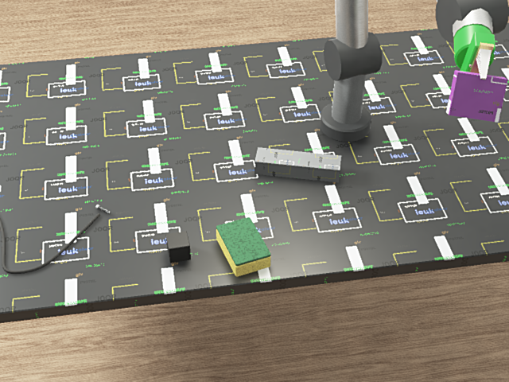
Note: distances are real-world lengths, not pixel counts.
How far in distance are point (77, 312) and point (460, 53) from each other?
81.6 cm

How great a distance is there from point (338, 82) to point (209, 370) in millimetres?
839

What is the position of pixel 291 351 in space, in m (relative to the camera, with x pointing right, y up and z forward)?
(0.098, -0.425, 2.148)

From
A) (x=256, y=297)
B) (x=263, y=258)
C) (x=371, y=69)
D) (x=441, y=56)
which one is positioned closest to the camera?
(x=263, y=258)

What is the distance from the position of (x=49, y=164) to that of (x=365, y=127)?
694 mm

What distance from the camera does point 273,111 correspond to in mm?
1891

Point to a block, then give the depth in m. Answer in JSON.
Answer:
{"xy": [178, 247], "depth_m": 1.515}

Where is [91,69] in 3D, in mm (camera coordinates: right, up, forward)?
(-404, 301, 2011)

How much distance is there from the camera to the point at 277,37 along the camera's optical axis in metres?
3.287

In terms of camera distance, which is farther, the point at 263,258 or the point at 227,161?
the point at 227,161

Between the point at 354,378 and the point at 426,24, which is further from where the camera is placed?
the point at 426,24

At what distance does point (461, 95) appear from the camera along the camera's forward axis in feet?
4.250

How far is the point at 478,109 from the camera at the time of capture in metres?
1.300

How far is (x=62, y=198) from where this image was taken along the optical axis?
166.8 cm

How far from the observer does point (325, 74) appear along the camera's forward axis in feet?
6.579

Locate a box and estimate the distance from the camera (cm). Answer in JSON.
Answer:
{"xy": [297, 165], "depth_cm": 169.6}

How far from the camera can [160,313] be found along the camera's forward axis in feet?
7.342

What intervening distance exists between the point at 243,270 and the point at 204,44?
1.892 m

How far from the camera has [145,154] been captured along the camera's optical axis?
177.3 cm
